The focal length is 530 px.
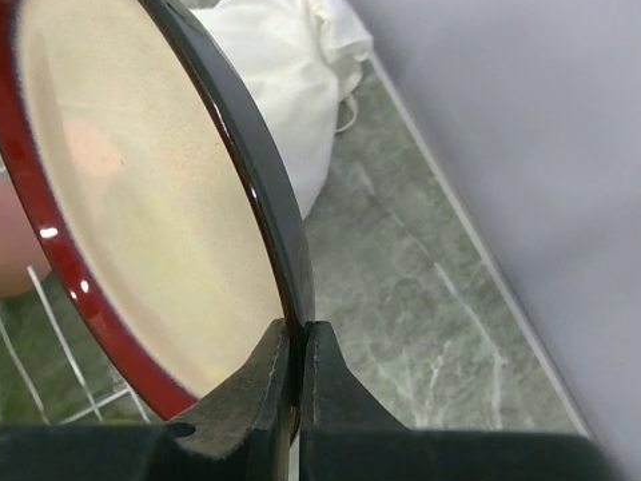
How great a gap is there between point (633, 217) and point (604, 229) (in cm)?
2.8

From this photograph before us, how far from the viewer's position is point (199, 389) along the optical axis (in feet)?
0.754

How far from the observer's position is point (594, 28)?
292 millimetres

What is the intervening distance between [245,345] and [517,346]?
0.322 metres

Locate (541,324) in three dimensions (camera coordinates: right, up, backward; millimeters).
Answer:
(200, -76, -471)

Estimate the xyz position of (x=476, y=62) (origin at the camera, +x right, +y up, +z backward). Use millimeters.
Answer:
(115, 132, -396)

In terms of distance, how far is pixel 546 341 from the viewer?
47.6cm

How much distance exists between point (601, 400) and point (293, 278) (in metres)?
0.426

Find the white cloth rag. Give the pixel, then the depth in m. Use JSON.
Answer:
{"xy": [283, 58], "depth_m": 0.434}

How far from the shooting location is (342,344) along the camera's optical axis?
422mm

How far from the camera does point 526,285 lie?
1.524 ft

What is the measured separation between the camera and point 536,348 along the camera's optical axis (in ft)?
1.461

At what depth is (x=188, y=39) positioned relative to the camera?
10.9 centimetres

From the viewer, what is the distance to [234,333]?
7.63 inches

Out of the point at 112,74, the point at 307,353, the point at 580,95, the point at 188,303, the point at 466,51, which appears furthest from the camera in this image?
the point at 466,51

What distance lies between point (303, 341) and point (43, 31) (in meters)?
0.145

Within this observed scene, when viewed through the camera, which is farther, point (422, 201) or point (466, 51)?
point (422, 201)

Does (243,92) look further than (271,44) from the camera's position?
No

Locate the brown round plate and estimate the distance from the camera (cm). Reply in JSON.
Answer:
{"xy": [136, 205], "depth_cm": 20.2}
